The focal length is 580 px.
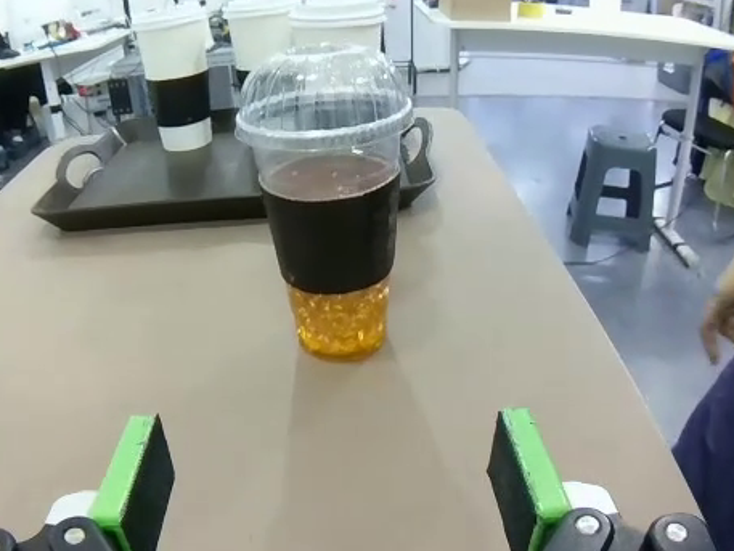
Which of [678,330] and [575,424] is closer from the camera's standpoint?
[575,424]

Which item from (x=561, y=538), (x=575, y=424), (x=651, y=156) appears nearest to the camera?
(x=561, y=538)

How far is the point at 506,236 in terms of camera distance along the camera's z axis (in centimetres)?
47.0

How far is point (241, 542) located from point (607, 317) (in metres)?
1.754

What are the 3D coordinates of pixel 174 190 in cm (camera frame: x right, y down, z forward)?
(-19.7, -8.7, 56.9)

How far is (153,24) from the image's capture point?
22.49 inches

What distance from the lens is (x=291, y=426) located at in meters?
0.305

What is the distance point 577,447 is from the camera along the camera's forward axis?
11.11 inches

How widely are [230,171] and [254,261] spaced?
0.189m

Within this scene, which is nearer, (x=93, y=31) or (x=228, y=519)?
(x=228, y=519)

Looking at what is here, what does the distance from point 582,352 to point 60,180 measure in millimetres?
527

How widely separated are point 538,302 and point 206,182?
36.1 cm

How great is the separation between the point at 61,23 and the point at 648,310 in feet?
8.010

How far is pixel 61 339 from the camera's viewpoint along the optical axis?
1.218ft

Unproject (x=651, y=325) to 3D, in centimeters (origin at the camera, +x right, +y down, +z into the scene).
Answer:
(92.0, 16.4, 172.8)

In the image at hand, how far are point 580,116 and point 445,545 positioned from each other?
3.905 m

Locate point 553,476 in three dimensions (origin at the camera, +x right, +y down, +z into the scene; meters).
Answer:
(0.038, 0.040, 0.108)

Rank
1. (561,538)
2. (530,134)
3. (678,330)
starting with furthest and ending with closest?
(530,134) > (678,330) > (561,538)

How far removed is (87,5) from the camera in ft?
6.860

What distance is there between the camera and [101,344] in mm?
365

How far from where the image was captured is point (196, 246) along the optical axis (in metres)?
0.475

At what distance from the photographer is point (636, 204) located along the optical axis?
7.084 ft
